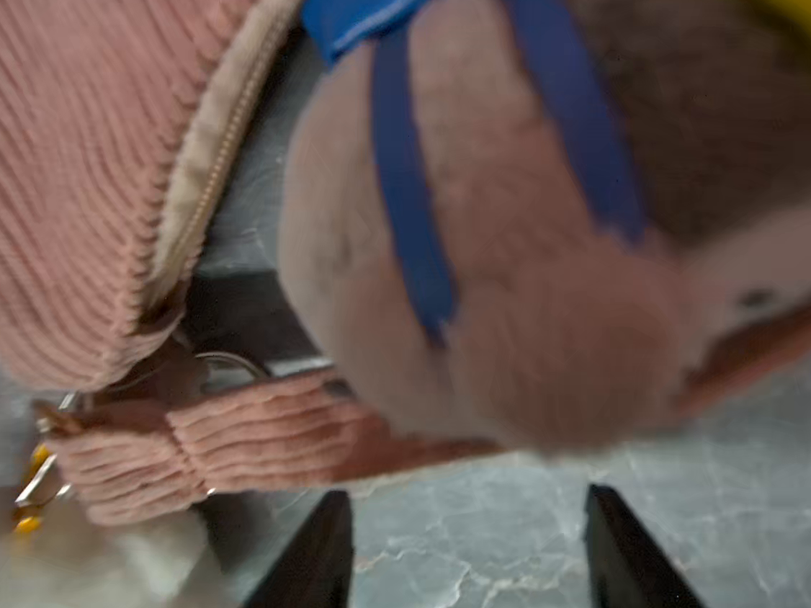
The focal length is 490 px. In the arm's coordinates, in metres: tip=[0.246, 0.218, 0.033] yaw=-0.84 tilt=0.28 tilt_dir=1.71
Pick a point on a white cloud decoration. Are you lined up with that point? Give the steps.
White cloud decoration: at (65, 596)
Going straight down, the gripper lands at: (489, 435)
Gap right in the image ≈ -0.099 m
Gap up in the image ≈ -0.037 m
Image right, in the arm's axes = (cos(yaw), sin(yaw)) = (cos(-0.84), sin(-0.84)) = (0.667, -0.745)
Image up, in the arm's axes = (-sin(yaw), cos(yaw)) = (0.745, 0.667)
Move = gap right × image right + gap up × image up = -0.099 × (0.667, -0.745) + (-0.037) × (0.745, 0.667) = (-0.094, 0.049) m
Target = tip + move = (0.246, 0.218) + (-0.094, 0.049) = (0.152, 0.267) m
Distance to move = √((-0.094)² + 0.049²) = 0.106 m
Lined up (within 0.02 m)? 0.106 ≥ 0.02, so no
